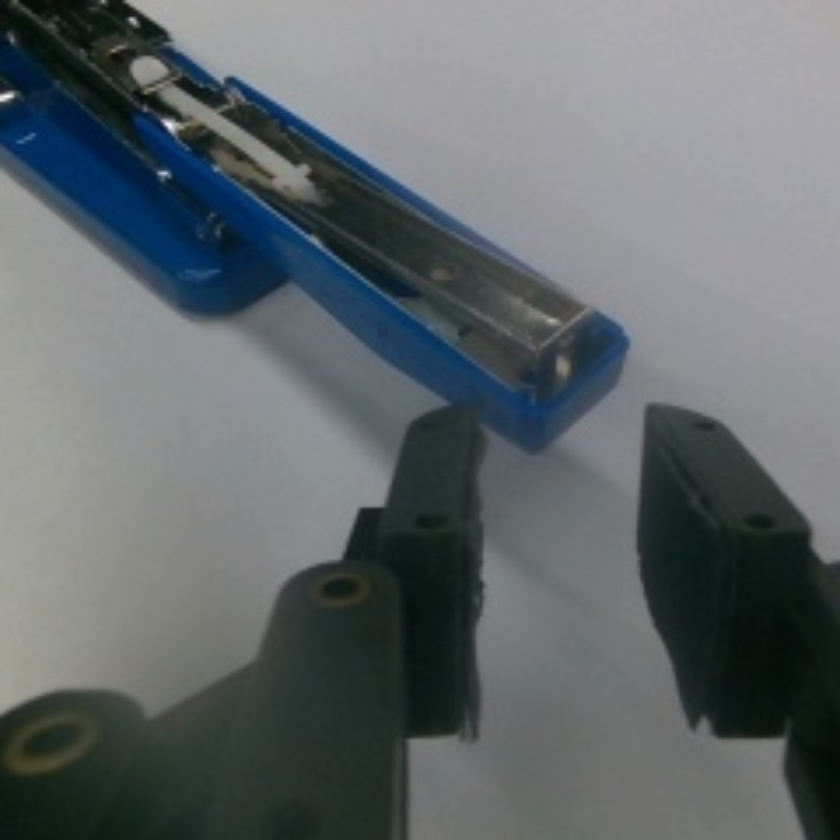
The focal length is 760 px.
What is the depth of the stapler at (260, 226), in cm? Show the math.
Real size ≈ 4.6 cm
Opposite edges: (205, 312), (321, 133)
Size in the image = √((321 − 205)² + (312 − 133)²) = 213 px
Distance = focal length × real size ÷ size in the image = 760 × 4.6 ÷ 213 = 16.4 cm
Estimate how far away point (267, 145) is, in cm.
15.3
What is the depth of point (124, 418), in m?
0.152
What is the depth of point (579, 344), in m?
0.119
